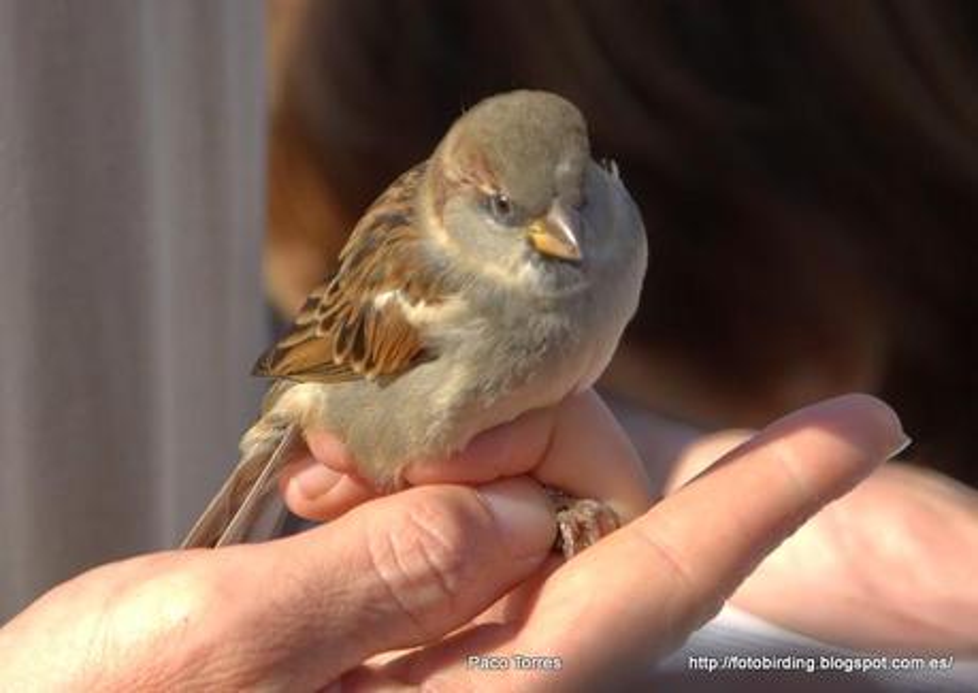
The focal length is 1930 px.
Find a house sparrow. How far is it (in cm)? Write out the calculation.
Location: (457, 310)
Endpoints: (218, 544), (610, 165)
Span in pixels = √((610 - 218)² + (544 - 165)²) = 545 px
Actual span ≈ 9.3 cm
Depth = focal length · actual span / span in pixels = 1930 · 9.3 / 545 = 32.9 cm
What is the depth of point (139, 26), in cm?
38.2
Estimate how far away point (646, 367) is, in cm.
47.8
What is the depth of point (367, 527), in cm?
30.1
